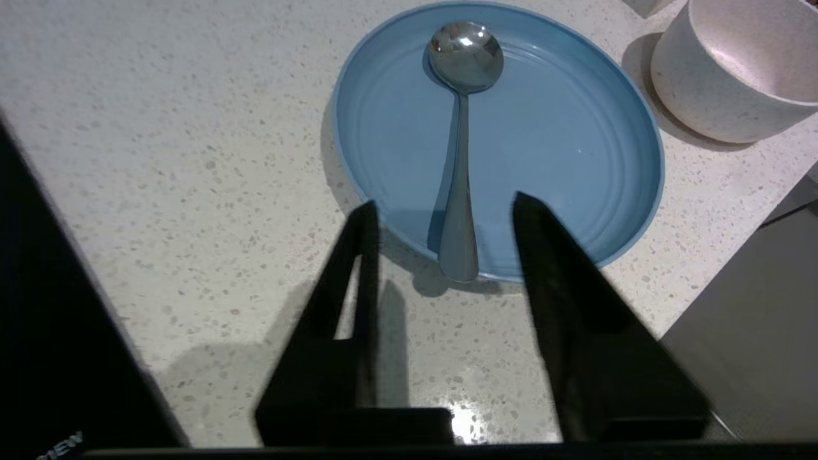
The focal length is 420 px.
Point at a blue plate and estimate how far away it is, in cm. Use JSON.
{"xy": [575, 159], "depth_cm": 26.4}
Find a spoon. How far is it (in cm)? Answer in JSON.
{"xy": [461, 146], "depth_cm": 25.6}
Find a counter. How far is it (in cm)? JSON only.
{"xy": [192, 159], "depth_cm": 24.1}
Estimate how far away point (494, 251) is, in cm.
23.1
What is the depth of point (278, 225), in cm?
23.0
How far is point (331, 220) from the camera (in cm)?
23.4
